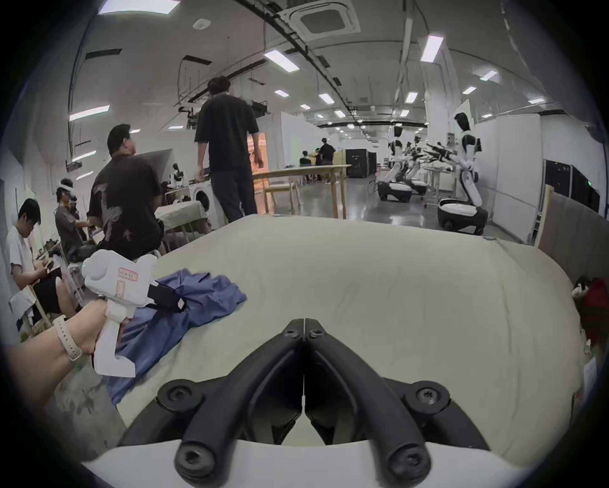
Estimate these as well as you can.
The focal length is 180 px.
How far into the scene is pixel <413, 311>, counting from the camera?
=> approx. 0.349 metres
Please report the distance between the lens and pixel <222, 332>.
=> approx. 0.343 metres
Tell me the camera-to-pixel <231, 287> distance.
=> approx. 0.475 metres
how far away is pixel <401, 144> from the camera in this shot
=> approx. 2.733 metres
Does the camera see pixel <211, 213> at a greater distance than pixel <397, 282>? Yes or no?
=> yes
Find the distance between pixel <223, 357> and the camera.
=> approx. 0.283 metres
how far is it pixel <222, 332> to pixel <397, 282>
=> approx. 0.460 metres
